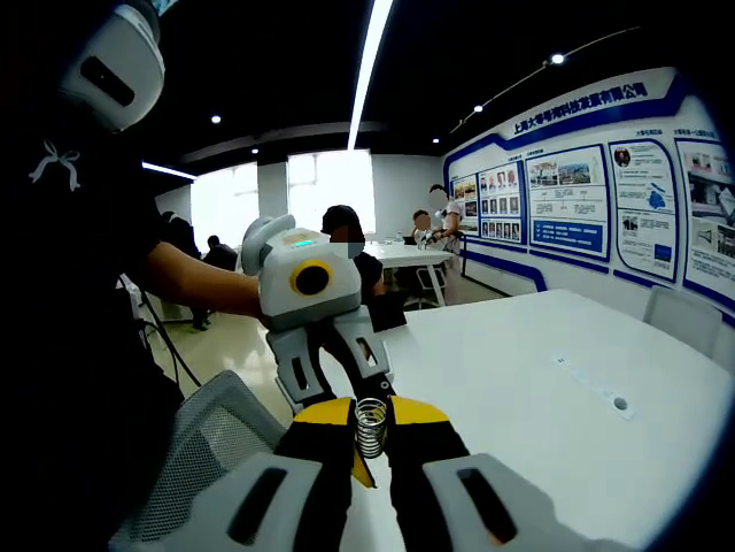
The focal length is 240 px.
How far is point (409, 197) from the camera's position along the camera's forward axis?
470.6 cm

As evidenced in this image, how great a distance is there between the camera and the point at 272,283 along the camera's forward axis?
15.1 cm

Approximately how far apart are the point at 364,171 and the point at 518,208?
310.4 cm

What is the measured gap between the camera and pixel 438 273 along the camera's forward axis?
251.4cm

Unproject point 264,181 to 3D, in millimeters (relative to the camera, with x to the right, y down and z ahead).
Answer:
(-2235, -2169, 4404)

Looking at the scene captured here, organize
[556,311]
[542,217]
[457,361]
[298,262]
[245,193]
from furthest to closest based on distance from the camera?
[245,193] → [542,217] → [556,311] → [457,361] → [298,262]

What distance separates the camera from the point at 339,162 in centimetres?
445.3

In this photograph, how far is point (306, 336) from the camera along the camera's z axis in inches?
6.95

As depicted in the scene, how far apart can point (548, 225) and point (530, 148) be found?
95.9 cm

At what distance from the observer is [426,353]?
1.899ft

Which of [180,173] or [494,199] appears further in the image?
[180,173]

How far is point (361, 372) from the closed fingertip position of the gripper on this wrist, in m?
0.04

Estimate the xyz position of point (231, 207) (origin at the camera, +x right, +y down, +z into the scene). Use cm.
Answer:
(-302.3, -166.5, 442.4)

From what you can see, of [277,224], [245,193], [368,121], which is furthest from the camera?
[245,193]

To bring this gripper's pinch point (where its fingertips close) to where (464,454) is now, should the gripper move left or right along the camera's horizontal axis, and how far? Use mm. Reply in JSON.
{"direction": "right", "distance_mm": 24}

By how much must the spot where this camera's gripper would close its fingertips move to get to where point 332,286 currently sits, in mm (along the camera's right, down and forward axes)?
(-31, -60, 44)

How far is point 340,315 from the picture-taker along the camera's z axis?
0.19 meters

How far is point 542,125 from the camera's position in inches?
68.67

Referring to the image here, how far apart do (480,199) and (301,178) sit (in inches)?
134.57

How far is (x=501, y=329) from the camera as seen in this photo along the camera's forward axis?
2.147 ft

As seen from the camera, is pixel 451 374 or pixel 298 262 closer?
pixel 298 262

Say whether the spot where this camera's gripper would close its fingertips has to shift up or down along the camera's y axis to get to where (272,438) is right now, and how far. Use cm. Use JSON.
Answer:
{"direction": "down", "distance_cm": 17.3}

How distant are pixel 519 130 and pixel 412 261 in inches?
88.34

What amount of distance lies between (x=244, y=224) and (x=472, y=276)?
15.235ft

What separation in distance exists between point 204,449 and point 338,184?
16.084 feet

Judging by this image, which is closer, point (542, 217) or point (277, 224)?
point (277, 224)

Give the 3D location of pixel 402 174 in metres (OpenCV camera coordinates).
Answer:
(0.640, -2.273, 4.603)
